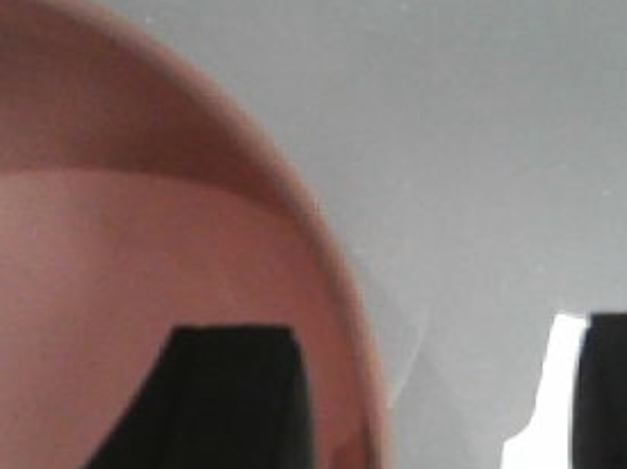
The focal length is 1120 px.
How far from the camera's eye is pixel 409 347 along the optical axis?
0.660 feet

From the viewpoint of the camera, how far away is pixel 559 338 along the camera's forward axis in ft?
0.642

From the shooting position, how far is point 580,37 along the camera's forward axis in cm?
18.5

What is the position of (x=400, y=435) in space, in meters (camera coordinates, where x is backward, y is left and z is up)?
(-0.204, -0.016, -0.035)

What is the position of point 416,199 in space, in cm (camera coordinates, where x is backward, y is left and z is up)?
(-19.5, -1.8, 0.6)

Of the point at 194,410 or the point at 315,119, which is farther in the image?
the point at 315,119

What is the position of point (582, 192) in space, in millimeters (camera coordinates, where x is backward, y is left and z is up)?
(-191, -46, 7)

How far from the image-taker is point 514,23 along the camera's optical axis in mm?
186

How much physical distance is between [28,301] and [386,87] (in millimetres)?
69

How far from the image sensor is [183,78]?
15.1 cm

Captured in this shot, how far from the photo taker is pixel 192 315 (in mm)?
188

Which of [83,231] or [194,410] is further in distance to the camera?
[83,231]

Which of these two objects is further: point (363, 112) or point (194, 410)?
point (363, 112)

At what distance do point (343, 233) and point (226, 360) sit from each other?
9.3 cm

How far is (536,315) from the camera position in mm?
197

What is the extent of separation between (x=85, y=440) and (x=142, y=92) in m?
0.066

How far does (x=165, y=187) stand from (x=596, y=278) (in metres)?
0.075

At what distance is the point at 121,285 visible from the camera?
188 millimetres

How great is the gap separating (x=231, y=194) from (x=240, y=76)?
0.024 meters

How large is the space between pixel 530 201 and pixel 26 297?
0.281 ft

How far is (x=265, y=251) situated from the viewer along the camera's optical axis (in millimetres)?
183
